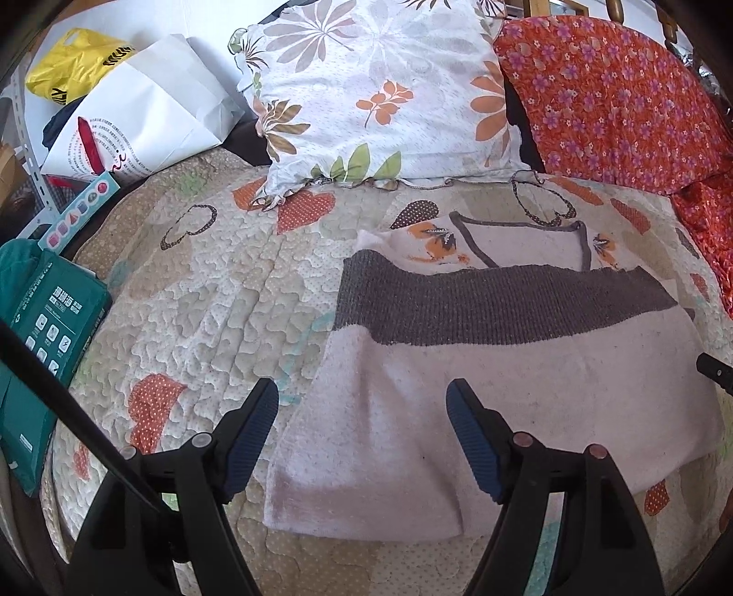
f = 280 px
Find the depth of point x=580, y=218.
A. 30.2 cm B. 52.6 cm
A.

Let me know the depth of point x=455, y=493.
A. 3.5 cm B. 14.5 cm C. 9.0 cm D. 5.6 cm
B.

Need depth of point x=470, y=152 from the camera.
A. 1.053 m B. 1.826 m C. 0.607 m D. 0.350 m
D.

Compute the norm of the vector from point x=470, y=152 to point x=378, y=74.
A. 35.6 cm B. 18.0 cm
B.

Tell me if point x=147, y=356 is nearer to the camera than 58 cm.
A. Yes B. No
A.

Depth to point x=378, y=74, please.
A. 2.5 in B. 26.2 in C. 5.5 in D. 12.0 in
D.

